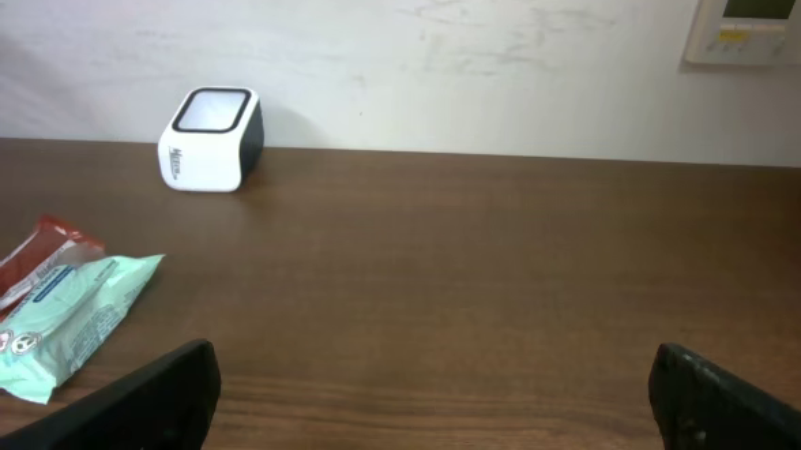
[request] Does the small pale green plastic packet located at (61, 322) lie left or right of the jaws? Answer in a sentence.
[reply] Horizontally, the small pale green plastic packet located at (61, 322) is offset from the gripper to the left.
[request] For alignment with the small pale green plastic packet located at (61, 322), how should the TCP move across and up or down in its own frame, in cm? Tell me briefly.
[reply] Shift 23.3 centimetres left and 11.1 centimetres down.
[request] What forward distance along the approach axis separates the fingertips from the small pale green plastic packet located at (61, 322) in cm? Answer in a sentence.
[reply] For the fingertips to be even with the small pale green plastic packet located at (61, 322), the arm must advance 14.5 centimetres.
